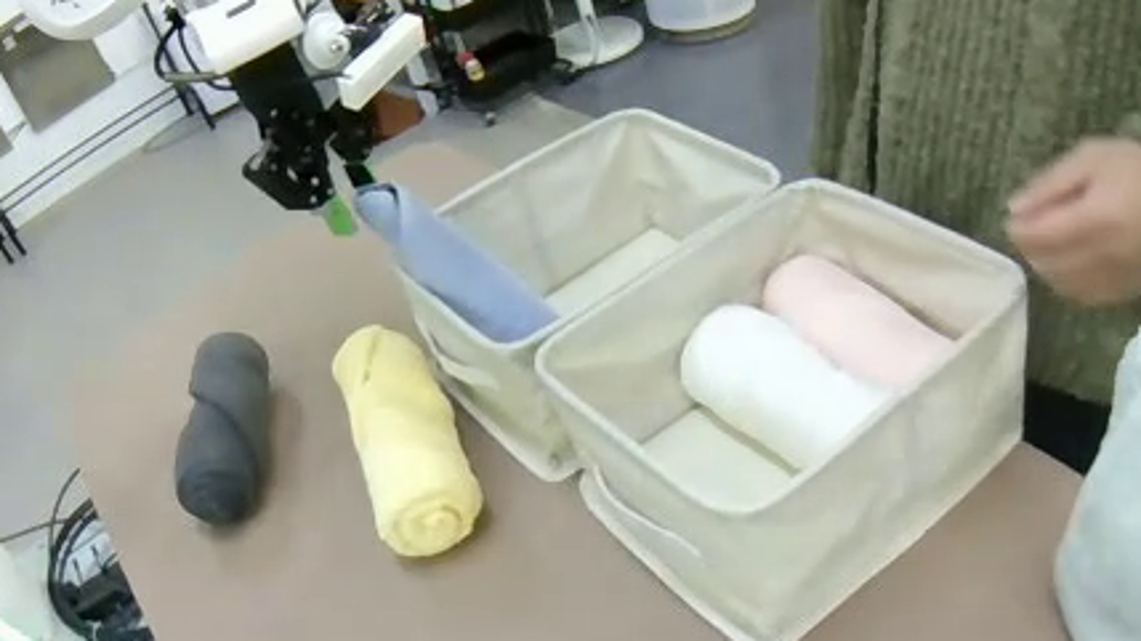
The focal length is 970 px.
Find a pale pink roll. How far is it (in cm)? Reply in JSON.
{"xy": [828, 304], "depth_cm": 69.9}
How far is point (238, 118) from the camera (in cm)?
393.4
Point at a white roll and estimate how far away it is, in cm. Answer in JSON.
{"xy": [751, 371], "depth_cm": 67.9}
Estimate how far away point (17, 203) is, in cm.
389.5
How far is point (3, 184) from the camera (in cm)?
381.6
